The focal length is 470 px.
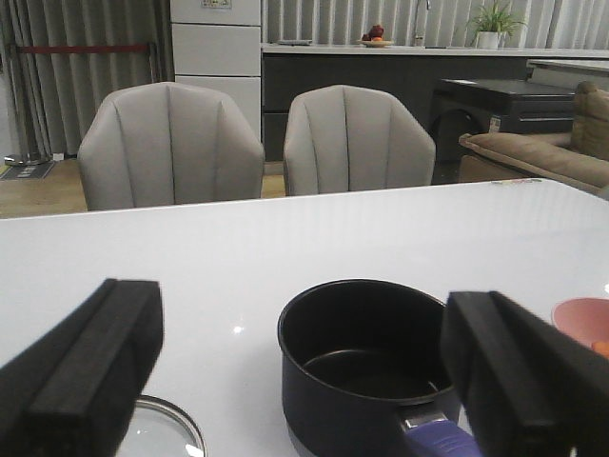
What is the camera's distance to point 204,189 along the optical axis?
1.29 metres

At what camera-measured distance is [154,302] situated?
0.328 feet

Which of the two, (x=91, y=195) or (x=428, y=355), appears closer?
(x=428, y=355)

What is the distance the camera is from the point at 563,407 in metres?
0.07

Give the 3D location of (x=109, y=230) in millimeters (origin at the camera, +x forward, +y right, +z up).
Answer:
(779, -324, -39)

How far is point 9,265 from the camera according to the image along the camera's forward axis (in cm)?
66.0

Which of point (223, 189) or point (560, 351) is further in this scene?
point (223, 189)

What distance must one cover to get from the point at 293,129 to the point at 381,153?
0.953ft

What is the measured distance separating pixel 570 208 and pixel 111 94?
111.6 centimetres

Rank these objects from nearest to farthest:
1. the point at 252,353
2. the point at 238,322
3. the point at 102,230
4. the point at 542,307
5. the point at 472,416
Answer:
1. the point at 472,416
2. the point at 252,353
3. the point at 238,322
4. the point at 542,307
5. the point at 102,230

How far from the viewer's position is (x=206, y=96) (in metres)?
1.28

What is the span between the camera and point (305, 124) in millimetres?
1311

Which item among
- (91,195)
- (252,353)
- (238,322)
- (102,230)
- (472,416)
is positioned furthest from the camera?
(91,195)

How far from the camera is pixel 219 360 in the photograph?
1.622 ft

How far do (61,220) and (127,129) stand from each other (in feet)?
1.49

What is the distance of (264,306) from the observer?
23.23 inches

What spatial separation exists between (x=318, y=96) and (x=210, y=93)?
12.11 inches

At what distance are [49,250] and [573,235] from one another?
33.84 inches

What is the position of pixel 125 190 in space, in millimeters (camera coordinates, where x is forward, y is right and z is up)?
(1198, -460, 42)

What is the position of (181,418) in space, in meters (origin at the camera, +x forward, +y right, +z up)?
(0.412, -0.109, -0.185)

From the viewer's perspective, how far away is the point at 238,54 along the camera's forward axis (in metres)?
2.82

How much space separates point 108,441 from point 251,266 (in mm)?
611

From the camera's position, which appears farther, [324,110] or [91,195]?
[324,110]
